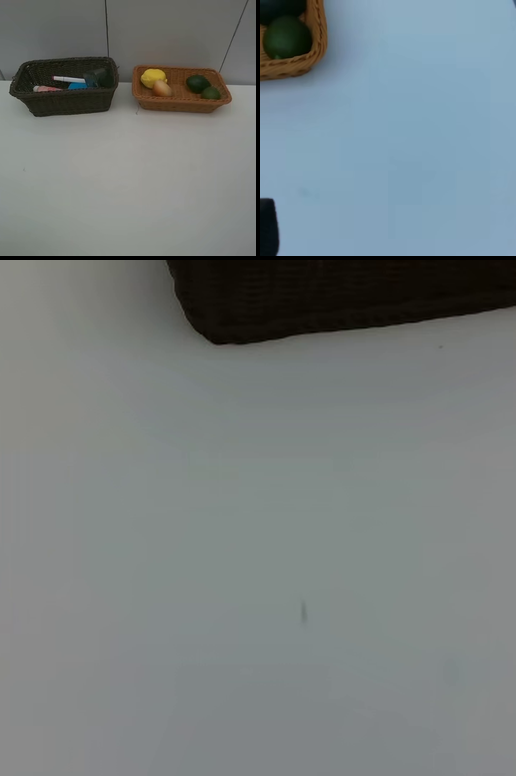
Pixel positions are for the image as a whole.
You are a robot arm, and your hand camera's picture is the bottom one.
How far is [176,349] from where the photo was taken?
16.46 inches

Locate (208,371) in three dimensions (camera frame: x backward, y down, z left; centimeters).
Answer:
(-41.1, -7.0, 2.4)

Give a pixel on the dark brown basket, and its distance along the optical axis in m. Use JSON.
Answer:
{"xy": [381, 277], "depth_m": 0.375}

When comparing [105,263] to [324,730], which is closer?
[324,730]

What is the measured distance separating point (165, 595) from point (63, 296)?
179 millimetres

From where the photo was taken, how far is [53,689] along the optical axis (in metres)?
0.32

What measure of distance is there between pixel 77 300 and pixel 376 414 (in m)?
0.16

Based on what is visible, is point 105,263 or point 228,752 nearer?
point 228,752

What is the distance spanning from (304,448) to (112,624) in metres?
0.12

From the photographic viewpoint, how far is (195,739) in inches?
12.37

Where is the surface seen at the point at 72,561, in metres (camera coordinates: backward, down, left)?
(-0.354, 0.018, 0.076)

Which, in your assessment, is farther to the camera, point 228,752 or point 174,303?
point 174,303

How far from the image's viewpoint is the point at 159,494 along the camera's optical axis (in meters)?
0.37

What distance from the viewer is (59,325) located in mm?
426

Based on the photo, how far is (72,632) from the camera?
33.7 cm

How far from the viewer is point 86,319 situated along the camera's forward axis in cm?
42.9

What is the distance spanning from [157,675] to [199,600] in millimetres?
35

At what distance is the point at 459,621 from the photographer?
341 millimetres
